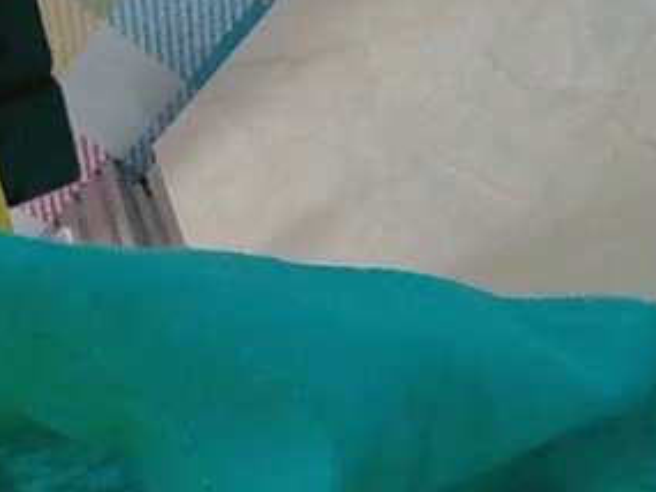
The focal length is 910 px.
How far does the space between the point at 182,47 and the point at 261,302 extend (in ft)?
2.157

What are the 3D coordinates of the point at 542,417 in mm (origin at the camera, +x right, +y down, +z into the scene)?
(24, 20, 106)

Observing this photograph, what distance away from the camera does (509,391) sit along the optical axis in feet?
0.340

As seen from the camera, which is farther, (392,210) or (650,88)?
(392,210)

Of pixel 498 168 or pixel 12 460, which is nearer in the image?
pixel 12 460

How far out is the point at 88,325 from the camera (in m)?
0.086

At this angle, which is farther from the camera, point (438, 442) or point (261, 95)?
point (261, 95)

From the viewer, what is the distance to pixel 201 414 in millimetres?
87

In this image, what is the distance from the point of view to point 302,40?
24.38 inches

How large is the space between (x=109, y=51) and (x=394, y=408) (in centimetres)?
65.5

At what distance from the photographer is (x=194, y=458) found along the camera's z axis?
86 millimetres

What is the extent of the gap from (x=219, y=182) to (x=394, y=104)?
0.144 m

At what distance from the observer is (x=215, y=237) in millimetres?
578

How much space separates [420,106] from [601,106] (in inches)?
4.29

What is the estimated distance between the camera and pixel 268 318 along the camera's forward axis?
0.091 metres

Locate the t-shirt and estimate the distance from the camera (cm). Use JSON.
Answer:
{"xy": [429, 426], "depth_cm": 9.5}

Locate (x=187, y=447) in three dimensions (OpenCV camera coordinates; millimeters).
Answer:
(-14, 20, 87)

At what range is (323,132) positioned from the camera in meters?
0.551
